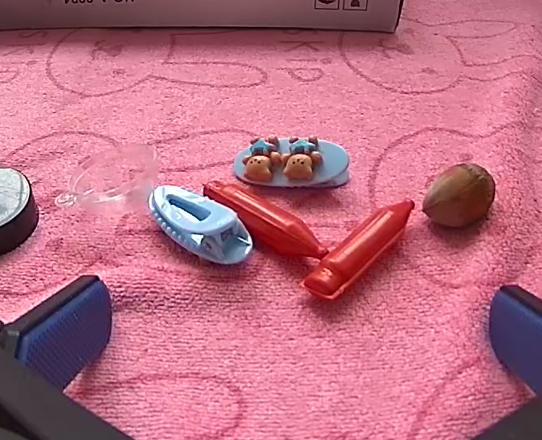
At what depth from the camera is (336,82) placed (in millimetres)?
254

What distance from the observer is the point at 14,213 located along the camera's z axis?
0.581 ft

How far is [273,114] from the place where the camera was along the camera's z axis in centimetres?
23.5

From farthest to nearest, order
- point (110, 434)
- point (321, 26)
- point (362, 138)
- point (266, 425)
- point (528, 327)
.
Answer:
point (321, 26) > point (362, 138) > point (266, 425) > point (528, 327) > point (110, 434)

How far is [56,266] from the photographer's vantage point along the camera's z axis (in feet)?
0.576

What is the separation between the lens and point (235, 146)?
0.723ft

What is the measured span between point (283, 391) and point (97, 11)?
8.66 inches

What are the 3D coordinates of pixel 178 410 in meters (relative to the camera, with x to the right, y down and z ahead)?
(-0.023, 0.047, 0.142)

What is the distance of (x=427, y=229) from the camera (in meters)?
0.187

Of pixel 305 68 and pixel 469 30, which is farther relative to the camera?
pixel 469 30

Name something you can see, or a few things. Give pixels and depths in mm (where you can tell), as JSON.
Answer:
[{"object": "clear cap", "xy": [116, 176]}, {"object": "blue hair clip", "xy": [201, 226], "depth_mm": 171}, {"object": "bear hair clip", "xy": [291, 164], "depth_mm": 193}, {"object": "hazelnut", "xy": [459, 196], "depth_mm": 177}]

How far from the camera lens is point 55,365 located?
10.7 cm

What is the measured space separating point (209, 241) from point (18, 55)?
0.171 meters

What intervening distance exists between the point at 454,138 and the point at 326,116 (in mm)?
52

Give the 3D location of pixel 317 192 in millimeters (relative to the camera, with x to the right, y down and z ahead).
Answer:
(16, -9, 201)

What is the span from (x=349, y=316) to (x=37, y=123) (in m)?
0.149

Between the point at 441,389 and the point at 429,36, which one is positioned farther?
the point at 429,36

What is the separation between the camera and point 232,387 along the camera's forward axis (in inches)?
5.78
